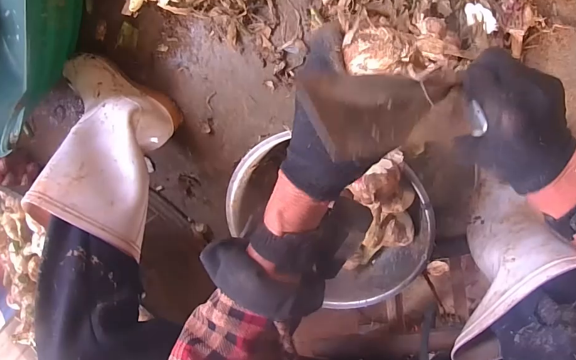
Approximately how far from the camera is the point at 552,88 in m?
0.212

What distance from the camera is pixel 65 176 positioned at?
1.385ft

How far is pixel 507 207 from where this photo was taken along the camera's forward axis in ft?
1.247

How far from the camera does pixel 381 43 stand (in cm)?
23.0

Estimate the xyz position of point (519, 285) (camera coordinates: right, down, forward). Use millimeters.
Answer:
(167, 87, 244)

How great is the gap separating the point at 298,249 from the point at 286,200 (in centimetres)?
3.8

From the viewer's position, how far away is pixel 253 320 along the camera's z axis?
0.279 meters

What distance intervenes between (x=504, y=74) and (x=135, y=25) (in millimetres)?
525

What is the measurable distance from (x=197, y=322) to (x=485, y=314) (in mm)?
230

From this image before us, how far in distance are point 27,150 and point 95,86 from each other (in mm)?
479

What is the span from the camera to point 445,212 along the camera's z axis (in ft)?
1.765

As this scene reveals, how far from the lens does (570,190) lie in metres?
0.231

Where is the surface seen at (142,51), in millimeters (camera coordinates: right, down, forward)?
(-238, -192, 559)

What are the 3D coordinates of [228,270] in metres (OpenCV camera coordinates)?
(-0.045, 0.067, 0.276)

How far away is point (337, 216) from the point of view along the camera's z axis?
29.4cm

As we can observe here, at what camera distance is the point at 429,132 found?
8.50 inches

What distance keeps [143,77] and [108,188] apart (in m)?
0.220
